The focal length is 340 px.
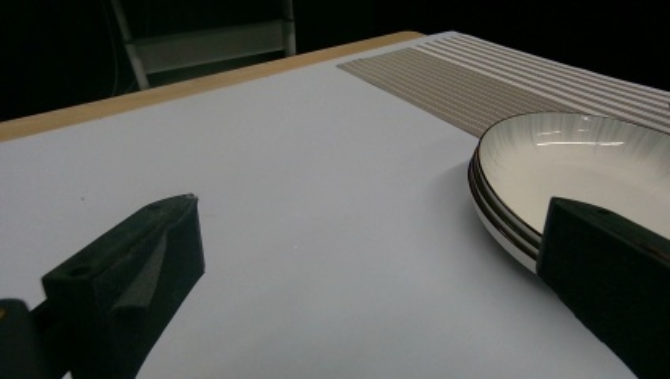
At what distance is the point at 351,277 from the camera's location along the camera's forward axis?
0.217 m

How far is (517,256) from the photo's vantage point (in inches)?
8.03

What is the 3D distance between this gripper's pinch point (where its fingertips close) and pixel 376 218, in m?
0.147

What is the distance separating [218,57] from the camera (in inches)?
65.67

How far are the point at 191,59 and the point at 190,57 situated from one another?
0.010 m

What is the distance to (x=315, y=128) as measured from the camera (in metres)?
0.356

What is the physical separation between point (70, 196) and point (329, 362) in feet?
0.787

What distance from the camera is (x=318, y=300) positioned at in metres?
0.203

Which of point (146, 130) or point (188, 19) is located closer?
point (146, 130)

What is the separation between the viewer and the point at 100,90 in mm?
1445

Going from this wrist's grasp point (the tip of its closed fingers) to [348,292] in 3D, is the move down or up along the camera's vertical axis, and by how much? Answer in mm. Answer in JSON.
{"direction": "down", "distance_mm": 55}

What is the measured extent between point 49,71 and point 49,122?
1.234 m

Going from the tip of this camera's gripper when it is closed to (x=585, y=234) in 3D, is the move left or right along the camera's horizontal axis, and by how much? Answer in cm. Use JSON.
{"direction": "right", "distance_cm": 4.5}

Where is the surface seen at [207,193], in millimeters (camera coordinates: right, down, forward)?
(-102, 3, 275)

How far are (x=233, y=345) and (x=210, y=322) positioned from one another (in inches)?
0.76

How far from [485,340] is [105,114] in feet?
1.430

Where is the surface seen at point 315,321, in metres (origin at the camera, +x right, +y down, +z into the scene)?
(-0.011, 0.074, 0.193)

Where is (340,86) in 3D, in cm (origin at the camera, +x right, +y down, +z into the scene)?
(0.7, -13.3, 43.9)

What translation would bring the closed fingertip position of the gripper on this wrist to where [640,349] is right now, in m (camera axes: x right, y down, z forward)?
(0.047, 0.022, -0.050)

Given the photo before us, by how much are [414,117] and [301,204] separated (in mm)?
185

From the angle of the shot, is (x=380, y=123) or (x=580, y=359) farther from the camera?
(x=380, y=123)

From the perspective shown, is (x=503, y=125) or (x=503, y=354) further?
(x=503, y=125)

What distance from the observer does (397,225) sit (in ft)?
0.832

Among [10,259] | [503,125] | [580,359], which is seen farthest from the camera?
[503,125]

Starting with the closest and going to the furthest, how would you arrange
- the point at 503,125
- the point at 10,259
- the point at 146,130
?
the point at 10,259 < the point at 503,125 < the point at 146,130

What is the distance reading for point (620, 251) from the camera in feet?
0.217

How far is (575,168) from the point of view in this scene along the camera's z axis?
0.288 metres
